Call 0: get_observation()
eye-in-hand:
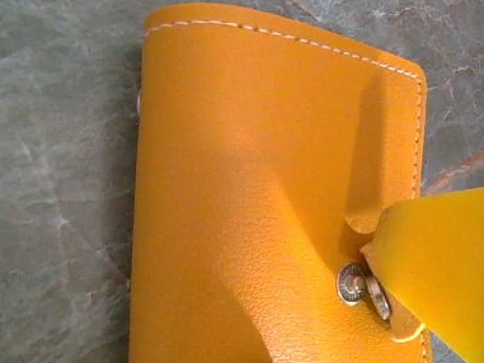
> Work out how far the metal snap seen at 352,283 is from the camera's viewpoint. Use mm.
100 millimeters
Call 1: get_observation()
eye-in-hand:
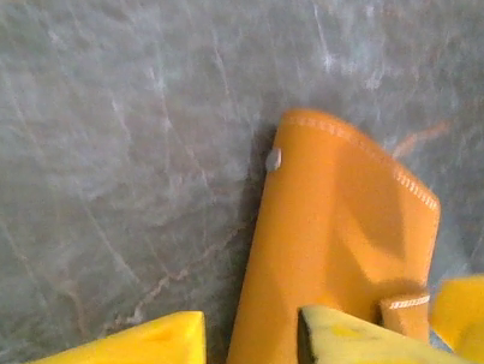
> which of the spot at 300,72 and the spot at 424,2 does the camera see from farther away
The spot at 424,2
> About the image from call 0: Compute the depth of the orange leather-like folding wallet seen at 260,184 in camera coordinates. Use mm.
91 millimeters
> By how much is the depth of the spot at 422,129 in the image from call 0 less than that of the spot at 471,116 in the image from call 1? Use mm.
125 millimeters
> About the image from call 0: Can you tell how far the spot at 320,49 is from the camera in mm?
101 millimeters
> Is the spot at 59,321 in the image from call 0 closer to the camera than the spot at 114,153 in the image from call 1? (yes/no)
Yes
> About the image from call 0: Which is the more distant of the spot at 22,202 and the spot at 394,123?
The spot at 394,123
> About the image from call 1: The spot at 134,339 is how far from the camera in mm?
79 millimeters
